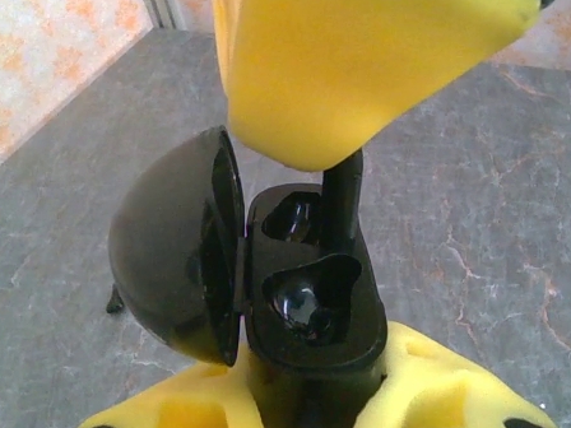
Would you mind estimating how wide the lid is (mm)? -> 20 mm
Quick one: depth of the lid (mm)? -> 73 mm
